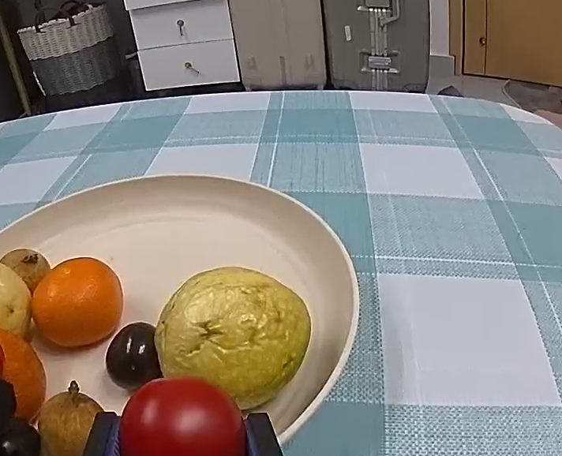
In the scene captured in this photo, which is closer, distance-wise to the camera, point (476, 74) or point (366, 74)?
point (366, 74)

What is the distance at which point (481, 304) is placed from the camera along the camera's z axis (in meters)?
0.211

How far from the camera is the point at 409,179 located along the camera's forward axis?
308 millimetres

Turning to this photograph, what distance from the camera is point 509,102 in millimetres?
1959

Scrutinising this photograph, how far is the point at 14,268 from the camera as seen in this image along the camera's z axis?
0.667 ft

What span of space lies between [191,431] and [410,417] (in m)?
0.098

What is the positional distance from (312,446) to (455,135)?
288 mm

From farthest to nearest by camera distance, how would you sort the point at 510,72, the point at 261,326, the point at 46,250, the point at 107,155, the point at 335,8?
the point at 510,72
the point at 335,8
the point at 107,155
the point at 46,250
the point at 261,326

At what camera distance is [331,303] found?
19.0cm

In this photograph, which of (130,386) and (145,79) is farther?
(145,79)

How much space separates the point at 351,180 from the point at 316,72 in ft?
5.010

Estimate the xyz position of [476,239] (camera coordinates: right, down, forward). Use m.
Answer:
(0.108, 0.003, 0.252)

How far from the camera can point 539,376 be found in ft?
0.571

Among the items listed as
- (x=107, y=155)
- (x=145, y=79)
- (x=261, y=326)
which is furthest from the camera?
(x=145, y=79)

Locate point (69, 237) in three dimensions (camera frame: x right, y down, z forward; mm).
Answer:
(-117, 3, 252)

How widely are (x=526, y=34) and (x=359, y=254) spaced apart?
97.87 inches

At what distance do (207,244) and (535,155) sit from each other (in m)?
0.265

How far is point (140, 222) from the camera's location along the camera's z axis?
26.4 centimetres

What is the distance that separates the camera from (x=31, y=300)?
18.1 cm

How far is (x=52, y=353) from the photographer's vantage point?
7.37 inches

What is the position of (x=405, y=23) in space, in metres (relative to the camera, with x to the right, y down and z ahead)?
(0.460, -0.725, 1.568)

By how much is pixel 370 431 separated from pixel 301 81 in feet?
5.622
